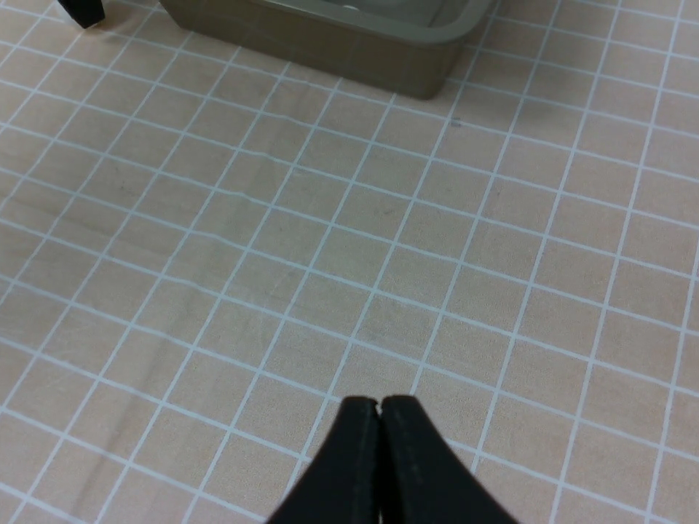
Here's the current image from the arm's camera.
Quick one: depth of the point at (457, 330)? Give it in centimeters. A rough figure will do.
Roughly 43 centimeters from the viewpoint.
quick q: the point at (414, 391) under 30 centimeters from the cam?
no
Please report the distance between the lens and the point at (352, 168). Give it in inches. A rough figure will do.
Looks like 20 inches.
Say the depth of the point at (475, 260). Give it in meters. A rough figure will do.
Roughly 0.45 meters.
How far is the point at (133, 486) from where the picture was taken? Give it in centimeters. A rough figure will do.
About 39 centimeters.
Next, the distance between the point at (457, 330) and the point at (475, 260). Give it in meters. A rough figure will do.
My estimate is 0.05 meters.
